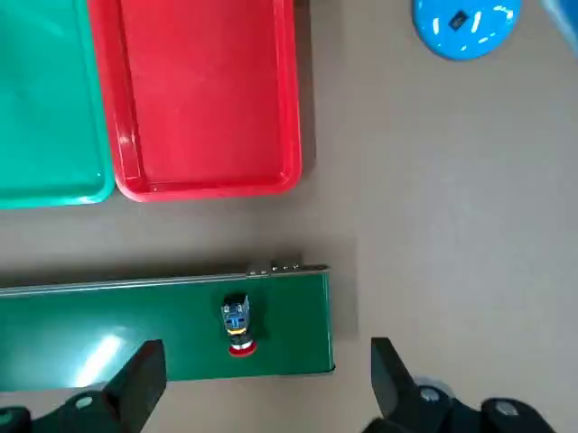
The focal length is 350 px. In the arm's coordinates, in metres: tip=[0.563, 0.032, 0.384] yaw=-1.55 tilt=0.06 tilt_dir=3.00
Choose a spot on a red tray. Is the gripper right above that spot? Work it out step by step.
Red tray: pixel (197, 72)
Going straight down, the gripper lands at: (287, 210)
Gap right in the picture ~ -0.124 m
Gap up in the picture ~ 0.197 m
Picture right, in the arm's axes = (cos(yaw), sin(yaw)) = (cos(-1.55), sin(-1.55)) = (0.021, -1.000)
Picture up, in the arm's axes = (-sin(yaw), cos(yaw)) = (1.000, 0.021)
Move = gap right * picture right + gap up * picture up = -0.124 * (0.021, -1.000) + 0.197 * (1.000, 0.021) = (0.194, 0.128) m
Goal = tip + move = (0.563, 0.032) + (0.194, 0.128) = (0.757, 0.160) m
Length of the move = sqrt(0.194**2 + 0.128**2) = 0.232 m
Lined up (within 0.02 m)? 0.232 >= 0.02, so no
